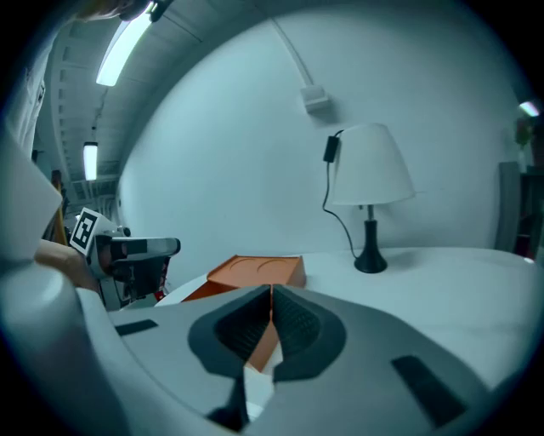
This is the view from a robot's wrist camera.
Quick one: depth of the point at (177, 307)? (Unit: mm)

56 millimetres

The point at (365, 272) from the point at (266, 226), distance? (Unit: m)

0.40 metres

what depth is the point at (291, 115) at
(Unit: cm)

42 centimetres

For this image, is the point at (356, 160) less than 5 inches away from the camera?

nope

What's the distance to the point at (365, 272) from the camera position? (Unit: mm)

294 millimetres

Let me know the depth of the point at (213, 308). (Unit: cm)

6 centimetres

